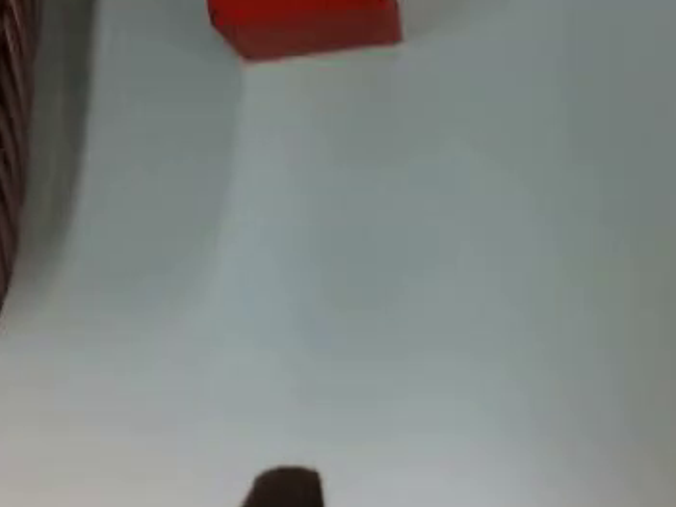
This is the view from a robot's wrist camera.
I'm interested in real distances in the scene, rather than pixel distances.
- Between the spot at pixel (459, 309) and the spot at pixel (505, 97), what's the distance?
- roughly 66 mm
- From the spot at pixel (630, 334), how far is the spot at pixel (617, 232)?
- Looks like 30 mm.
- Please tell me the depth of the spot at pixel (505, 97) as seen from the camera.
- Somewhere near 354 mm.
